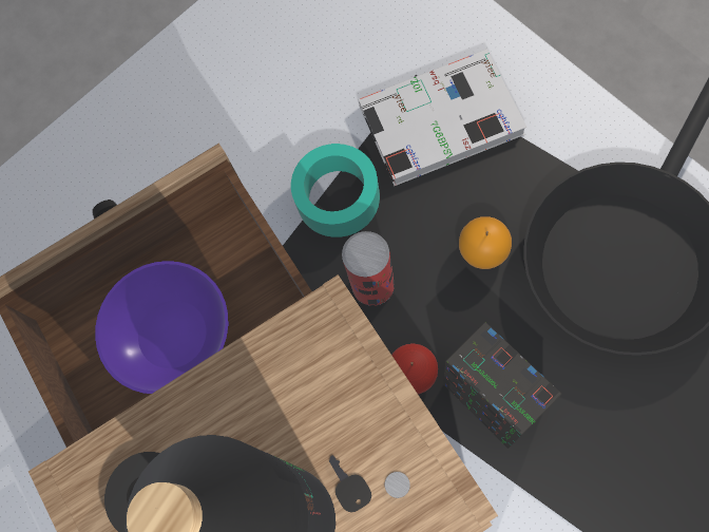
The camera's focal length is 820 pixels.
Distance of the pan near column 633, row 247 from the lens? No need to be exact.
=> about 40 inches
Under 40 inches from the camera, the coin near column 397, row 485?
=> yes
depth of the box near column 498, row 384
No need to be exact.
=> about 33 inches
